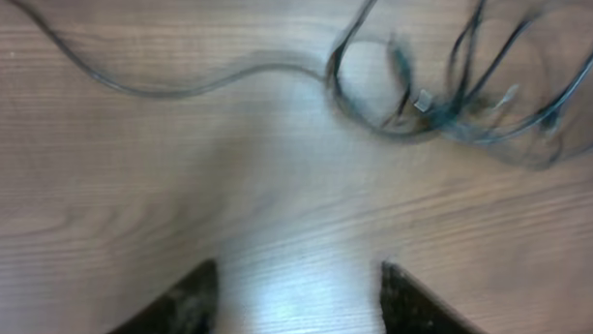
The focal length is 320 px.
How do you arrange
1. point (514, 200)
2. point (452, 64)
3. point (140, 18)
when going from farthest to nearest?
point (514, 200), point (452, 64), point (140, 18)

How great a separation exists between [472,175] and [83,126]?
36.3 cm

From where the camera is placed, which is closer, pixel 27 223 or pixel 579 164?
pixel 27 223

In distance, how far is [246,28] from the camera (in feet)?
0.89

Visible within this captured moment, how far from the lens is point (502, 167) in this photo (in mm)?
310

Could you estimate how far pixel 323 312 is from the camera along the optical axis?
0.31 meters

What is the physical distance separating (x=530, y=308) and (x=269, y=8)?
0.41m

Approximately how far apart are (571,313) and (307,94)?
37.4cm

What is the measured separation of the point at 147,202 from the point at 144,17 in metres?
0.16

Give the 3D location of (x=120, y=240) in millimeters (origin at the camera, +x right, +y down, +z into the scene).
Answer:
(-160, 67, 288)

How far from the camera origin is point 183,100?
0.905 ft

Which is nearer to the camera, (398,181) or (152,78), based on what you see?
(152,78)

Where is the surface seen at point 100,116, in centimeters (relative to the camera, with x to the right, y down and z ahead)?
(-16.9, -4.3, 27.2)

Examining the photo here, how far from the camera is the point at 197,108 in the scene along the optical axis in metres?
0.28

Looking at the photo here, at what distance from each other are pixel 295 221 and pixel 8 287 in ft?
0.86

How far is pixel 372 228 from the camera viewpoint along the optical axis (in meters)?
0.31

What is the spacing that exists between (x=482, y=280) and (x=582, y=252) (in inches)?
4.61

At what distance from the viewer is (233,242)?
29.7cm

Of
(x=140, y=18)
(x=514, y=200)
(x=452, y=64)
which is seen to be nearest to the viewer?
(x=140, y=18)

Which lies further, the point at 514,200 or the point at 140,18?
the point at 514,200

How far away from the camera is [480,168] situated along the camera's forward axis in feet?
1.01

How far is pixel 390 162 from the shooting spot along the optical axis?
0.30 m

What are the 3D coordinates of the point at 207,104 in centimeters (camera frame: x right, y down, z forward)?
(-7.8, -5.5, 27.8)
